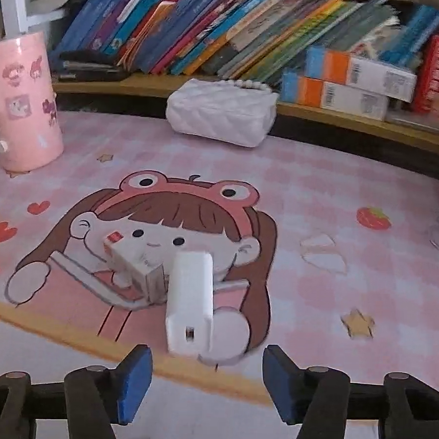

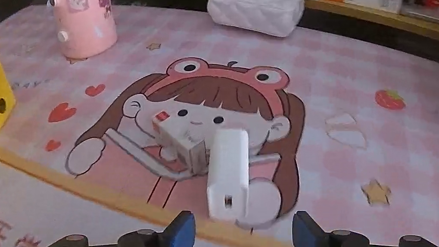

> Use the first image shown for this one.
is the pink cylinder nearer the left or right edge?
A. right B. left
B
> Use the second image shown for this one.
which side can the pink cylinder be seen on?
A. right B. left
B
